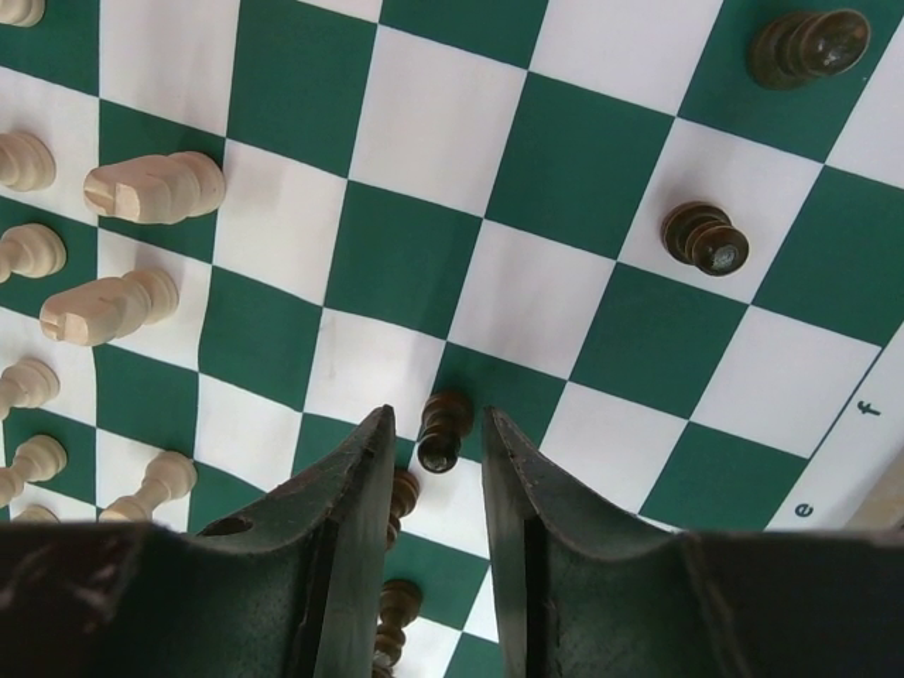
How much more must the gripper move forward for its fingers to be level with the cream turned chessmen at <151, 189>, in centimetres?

2.7 cm.

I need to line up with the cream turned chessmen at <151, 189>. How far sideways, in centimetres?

6.5 cm left.

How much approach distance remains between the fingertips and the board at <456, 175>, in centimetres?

4.5 cm.

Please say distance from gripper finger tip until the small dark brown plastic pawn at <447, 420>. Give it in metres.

0.003 m.

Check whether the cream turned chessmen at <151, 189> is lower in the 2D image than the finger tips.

No.

